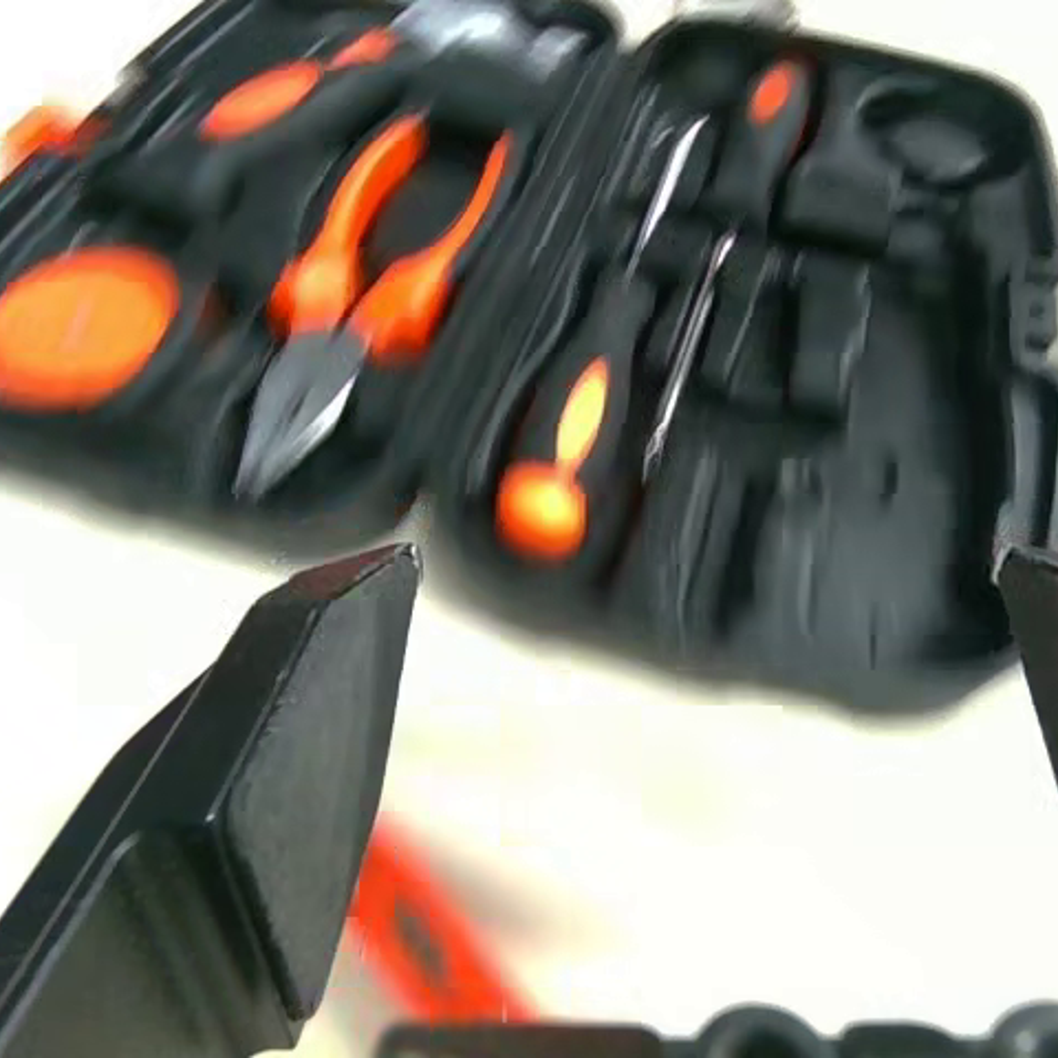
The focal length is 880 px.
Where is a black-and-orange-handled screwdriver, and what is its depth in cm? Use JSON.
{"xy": [761, 142], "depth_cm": 28.6}
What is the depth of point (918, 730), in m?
0.210
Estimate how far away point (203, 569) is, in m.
0.211
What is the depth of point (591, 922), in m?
0.190
